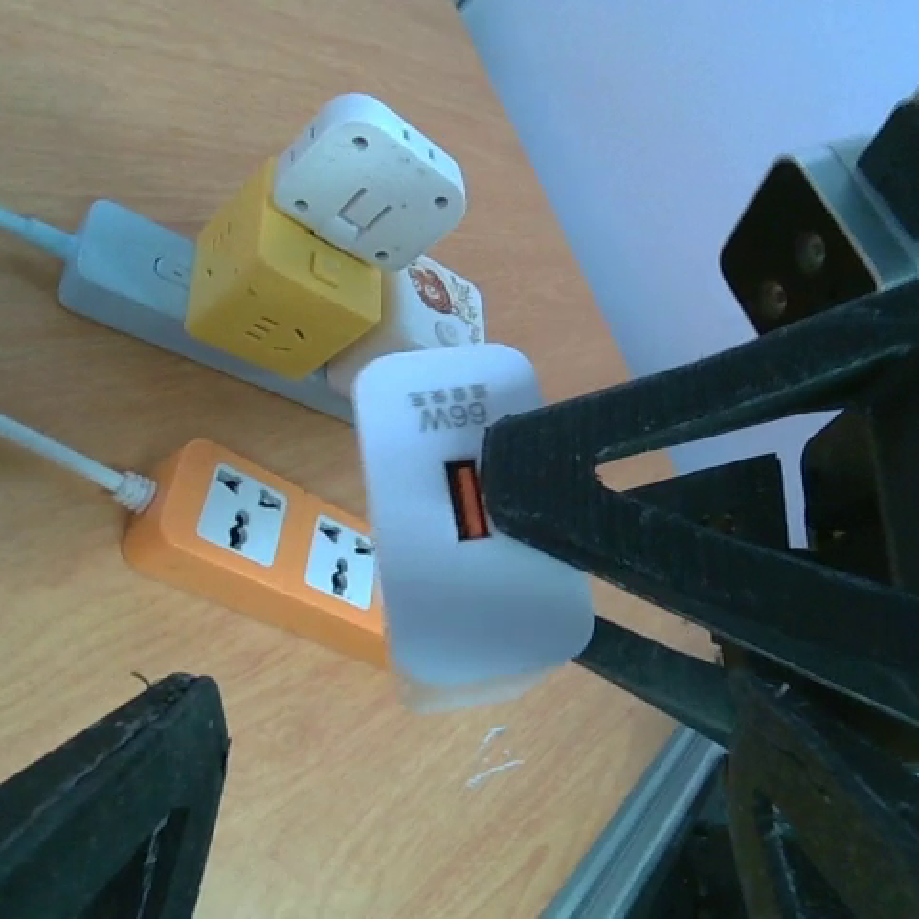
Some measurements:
Held up as a printed transparency and seen from its reverse side, which side of the grey power strip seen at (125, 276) would the white charger plug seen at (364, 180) be on, left or right? Return JSON.
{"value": "left"}
Imagine arms parked at each side of the frame. Which arm, right or left, would need to stretch more to reach the grey power strip? Return JSON.
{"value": "right"}
With x increasing rightward, is the step dx from the yellow cube adapter to the image centre positive? Return JSON.
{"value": "yes"}
If a pan meant to centre the yellow cube adapter went the wrong way, which edge of the view would the yellow cube adapter drift toward, right or left? Return JSON.
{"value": "left"}
